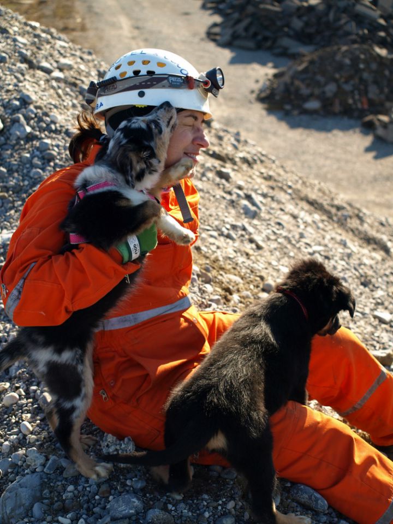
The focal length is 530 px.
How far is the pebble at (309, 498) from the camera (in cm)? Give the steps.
Edge pixels: (291, 488), (327, 509)
True size ≈ 25.4 cm
Size in the image = √((327 − 291)² + (509 − 488)²) = 42 px
Distance = focal length × true size / size in the image = 530 × 25.4 / 42 = 320.5 cm
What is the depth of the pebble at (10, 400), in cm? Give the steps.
Edge pixels: (2, 403), (18, 395)
True size ≈ 13.2 cm
Size in the image = √((18 − 2)² + (403 − 395)²) = 18 px
Distance = focal length × true size / size in the image = 530 × 13.2 / 18 = 388.7 cm
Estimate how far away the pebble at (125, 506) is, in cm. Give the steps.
Edge pixels: (108, 514), (141, 501)
True size ≈ 20.5 cm
Size in the image = √((141 − 108)² + (514 − 501)²) = 35 px
Distance = focal length × true size / size in the image = 530 × 20.5 / 35 = 310.4 cm
